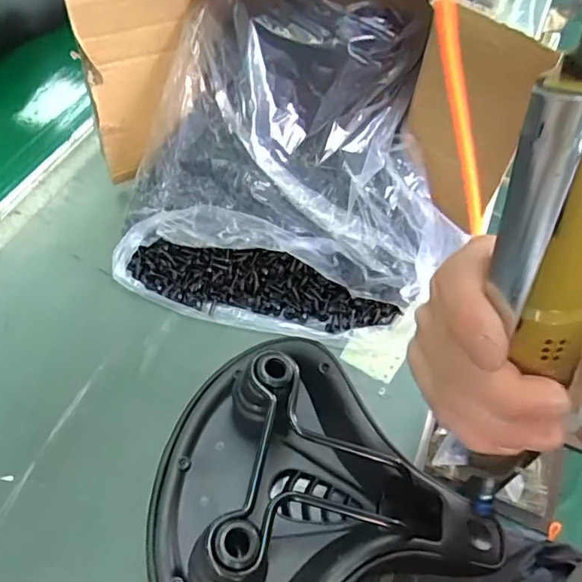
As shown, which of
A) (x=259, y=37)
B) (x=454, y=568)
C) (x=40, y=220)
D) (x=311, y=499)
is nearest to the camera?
(x=311, y=499)

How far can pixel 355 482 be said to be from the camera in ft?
1.37

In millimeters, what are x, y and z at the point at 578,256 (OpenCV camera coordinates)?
(100, -12, 194)

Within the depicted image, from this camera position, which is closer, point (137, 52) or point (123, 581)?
point (123, 581)

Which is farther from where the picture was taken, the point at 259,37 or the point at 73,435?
the point at 259,37

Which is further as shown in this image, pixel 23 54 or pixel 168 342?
pixel 23 54

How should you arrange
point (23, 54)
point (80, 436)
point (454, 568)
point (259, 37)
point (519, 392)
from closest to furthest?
1. point (519, 392)
2. point (454, 568)
3. point (80, 436)
4. point (259, 37)
5. point (23, 54)

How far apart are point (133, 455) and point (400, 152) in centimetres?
41.0

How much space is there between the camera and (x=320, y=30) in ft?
1.73

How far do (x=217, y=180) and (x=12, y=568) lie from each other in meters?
0.41

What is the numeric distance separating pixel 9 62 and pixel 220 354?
654mm

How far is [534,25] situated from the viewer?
3.547ft

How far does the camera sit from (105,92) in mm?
571

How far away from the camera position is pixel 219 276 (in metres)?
0.57

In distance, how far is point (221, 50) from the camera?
0.54 metres

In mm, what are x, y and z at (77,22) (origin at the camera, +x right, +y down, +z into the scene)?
(-202, -254, 511)

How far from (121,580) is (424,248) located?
1.317 feet

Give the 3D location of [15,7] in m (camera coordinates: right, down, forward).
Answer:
(-0.413, -0.423, 0.803)

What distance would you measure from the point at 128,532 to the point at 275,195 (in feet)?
1.17

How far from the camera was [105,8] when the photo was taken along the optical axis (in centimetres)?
51.1

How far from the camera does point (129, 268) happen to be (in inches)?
22.72

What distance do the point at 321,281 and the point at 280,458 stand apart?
21.0cm

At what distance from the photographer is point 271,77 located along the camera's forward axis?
21.49 inches
